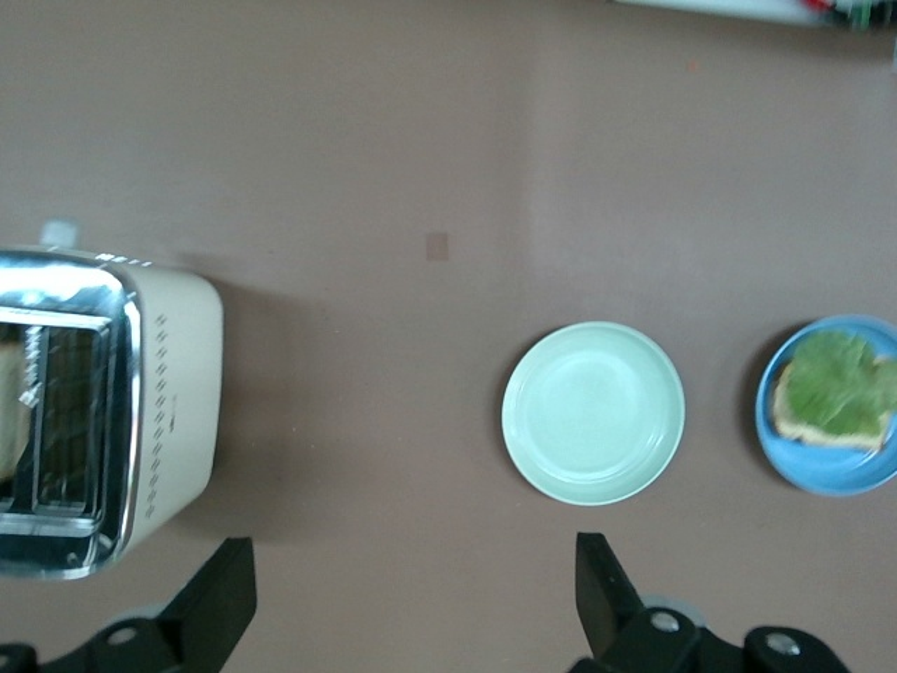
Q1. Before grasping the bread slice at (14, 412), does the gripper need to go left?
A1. Yes.

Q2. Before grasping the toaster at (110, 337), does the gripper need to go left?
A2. Yes.

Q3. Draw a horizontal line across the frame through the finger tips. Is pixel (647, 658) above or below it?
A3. Below.

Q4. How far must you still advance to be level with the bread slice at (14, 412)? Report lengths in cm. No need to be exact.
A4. ~24 cm.

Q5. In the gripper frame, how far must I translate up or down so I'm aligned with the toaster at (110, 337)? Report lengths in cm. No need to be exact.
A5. 5 cm up.

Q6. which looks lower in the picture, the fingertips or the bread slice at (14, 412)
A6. The fingertips.

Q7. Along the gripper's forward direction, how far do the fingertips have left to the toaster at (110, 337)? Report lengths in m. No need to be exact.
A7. ~0.24 m.

